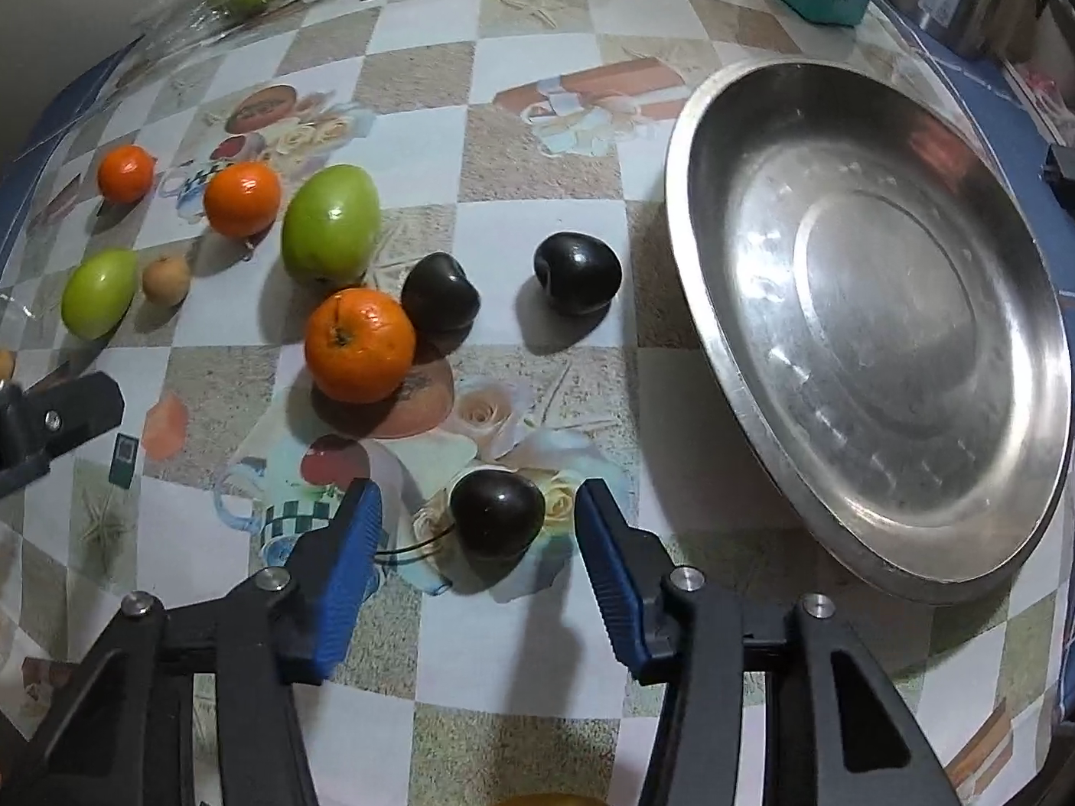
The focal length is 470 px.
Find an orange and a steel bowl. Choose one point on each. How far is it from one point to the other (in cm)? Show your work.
Orange: at (359, 336), depth ≈ 13.6 cm
Steel bowl: at (868, 290), depth ≈ 13.7 cm
Gap in the image plane ≈ 19.4 cm
Depth gap = 13.7 - 13.6 = 0.1 cm
Total distance = √(gap in the image plane² + depth gap²) = √(19.4² + 0.1²) = 19.4 cm
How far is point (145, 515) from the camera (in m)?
0.16
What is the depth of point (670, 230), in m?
0.12
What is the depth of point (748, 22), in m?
0.19
